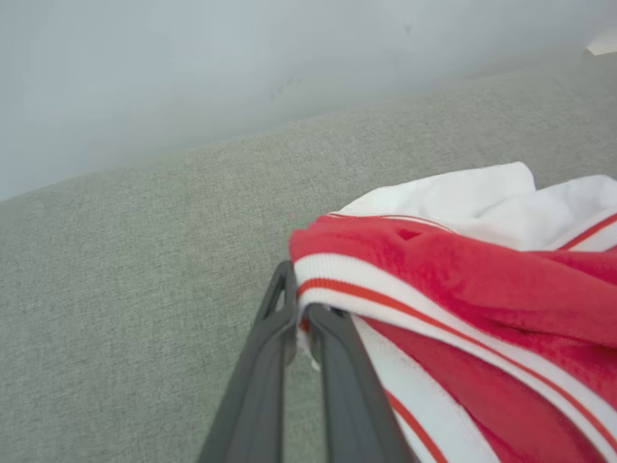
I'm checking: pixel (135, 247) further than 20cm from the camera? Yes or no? no
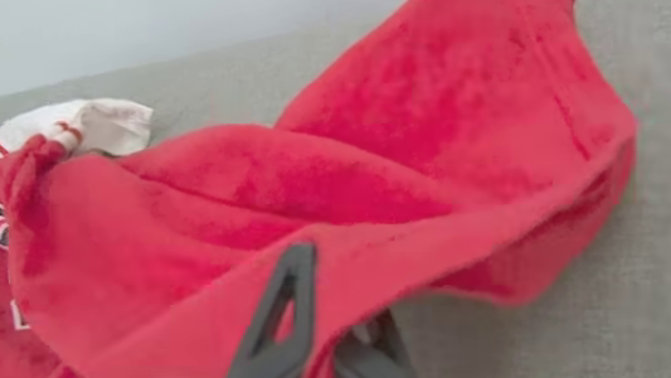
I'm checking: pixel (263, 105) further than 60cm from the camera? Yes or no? no
